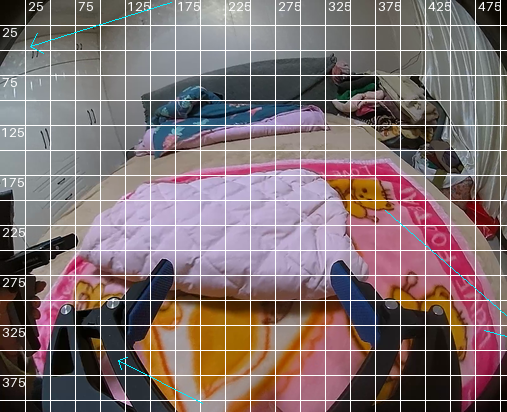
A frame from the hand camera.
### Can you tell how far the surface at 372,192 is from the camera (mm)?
437 mm

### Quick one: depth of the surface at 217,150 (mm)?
1076 mm

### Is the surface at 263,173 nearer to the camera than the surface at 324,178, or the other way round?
the surface at 263,173

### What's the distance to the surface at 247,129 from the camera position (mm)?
1150 mm

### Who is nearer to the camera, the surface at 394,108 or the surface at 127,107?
the surface at 394,108

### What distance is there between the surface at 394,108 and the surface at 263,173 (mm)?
1465 mm

